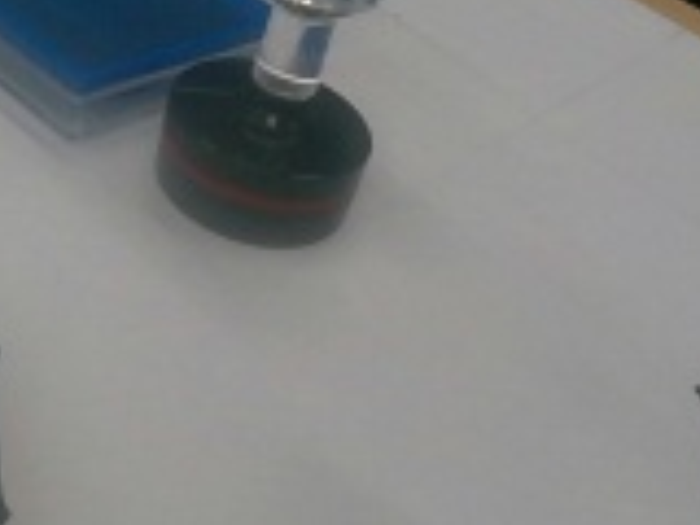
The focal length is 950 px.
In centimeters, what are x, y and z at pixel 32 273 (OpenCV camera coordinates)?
(-7.0, 0.2, 20.6)

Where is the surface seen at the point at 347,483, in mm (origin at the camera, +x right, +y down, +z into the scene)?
(-1, 45, 190)

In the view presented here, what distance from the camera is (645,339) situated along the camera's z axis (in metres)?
0.261

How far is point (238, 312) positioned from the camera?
21.8cm

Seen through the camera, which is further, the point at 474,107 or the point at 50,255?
the point at 474,107

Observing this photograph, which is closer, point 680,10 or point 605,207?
point 605,207

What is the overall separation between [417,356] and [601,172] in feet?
0.421

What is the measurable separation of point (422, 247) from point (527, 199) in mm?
52

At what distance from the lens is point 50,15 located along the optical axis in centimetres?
26.1

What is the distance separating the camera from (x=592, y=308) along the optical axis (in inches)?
10.38

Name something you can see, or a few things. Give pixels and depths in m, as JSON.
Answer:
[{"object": "stamp", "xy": [269, 115], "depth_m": 0.232}]

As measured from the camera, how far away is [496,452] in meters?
0.210

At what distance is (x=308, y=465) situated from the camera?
0.190m

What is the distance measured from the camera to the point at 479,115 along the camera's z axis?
327 mm

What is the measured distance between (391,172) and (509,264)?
0.147 ft

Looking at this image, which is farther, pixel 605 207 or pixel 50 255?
pixel 605 207

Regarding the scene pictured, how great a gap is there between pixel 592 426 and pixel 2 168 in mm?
155

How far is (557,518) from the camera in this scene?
201 mm
